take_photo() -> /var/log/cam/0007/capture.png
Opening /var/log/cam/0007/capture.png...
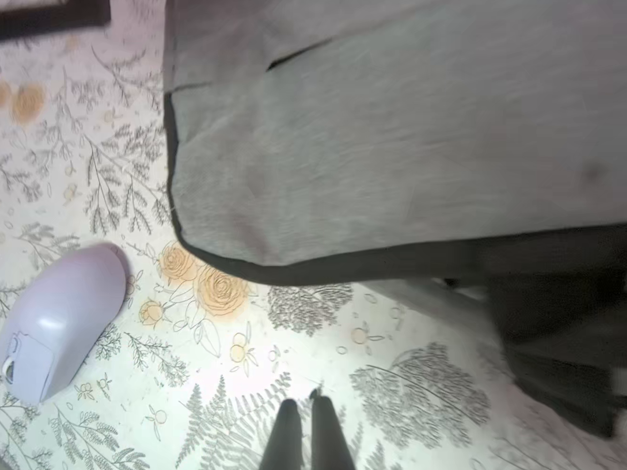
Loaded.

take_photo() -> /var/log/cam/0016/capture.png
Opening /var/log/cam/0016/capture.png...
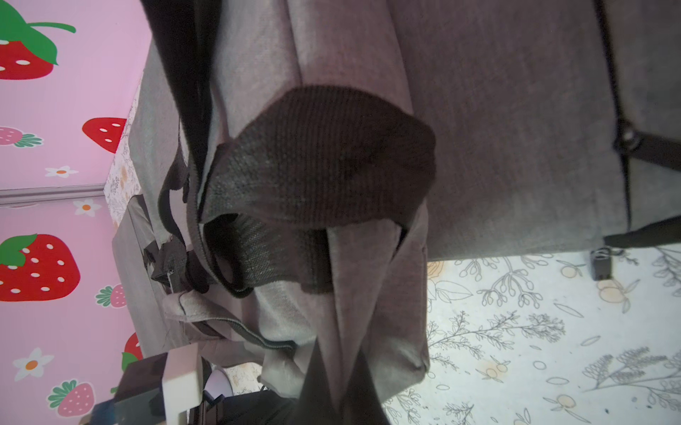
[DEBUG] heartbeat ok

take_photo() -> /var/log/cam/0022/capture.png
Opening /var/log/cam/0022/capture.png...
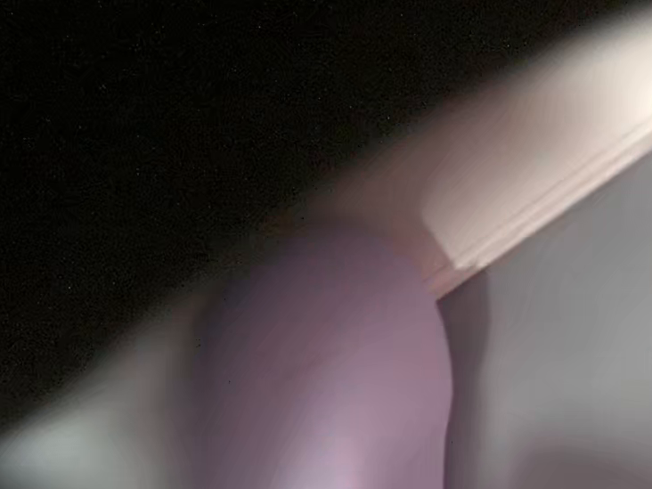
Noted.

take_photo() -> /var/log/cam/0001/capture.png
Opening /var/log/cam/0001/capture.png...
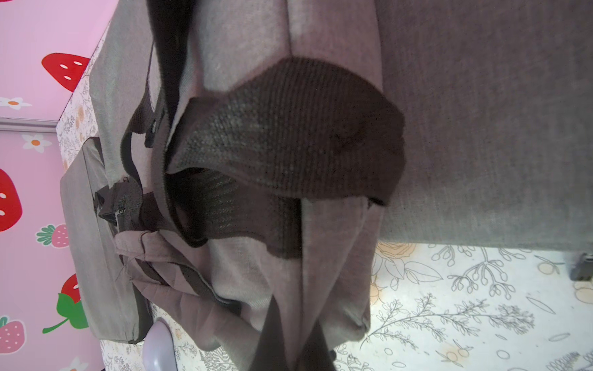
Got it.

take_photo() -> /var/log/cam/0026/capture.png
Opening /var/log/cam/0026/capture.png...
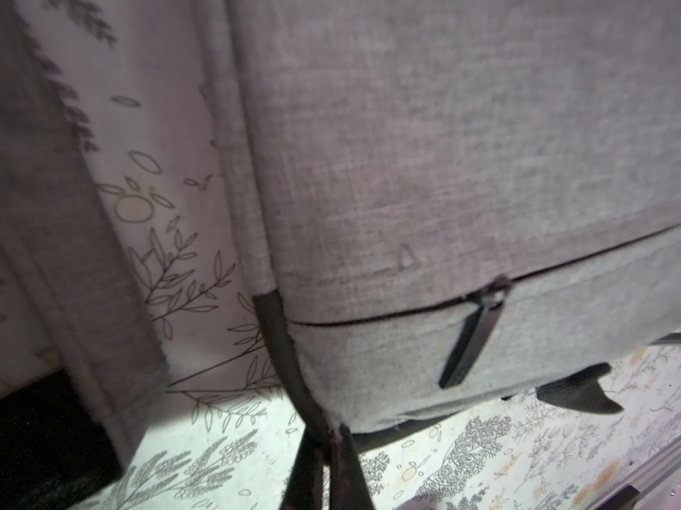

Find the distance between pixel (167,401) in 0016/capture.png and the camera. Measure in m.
approximately 0.149 m

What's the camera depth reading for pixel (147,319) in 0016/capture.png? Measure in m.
approximately 0.578 m

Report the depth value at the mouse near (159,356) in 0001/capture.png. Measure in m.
approximately 0.395 m

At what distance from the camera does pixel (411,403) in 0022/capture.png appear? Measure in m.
approximately 0.091 m

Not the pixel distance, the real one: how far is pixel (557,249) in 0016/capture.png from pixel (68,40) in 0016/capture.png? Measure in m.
approximately 0.698 m

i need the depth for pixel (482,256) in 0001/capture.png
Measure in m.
approximately 0.164 m

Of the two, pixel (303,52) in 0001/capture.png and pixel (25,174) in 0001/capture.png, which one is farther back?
pixel (25,174) in 0001/capture.png

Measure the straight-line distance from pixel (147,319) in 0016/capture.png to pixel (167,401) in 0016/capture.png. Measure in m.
approximately 0.570 m

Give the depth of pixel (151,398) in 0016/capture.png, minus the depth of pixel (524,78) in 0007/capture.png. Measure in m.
0.039 m

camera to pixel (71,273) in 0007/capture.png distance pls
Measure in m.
approximately 0.212 m

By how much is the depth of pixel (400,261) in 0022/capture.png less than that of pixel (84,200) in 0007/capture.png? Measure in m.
0.162 m

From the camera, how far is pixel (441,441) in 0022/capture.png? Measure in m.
approximately 0.095 m

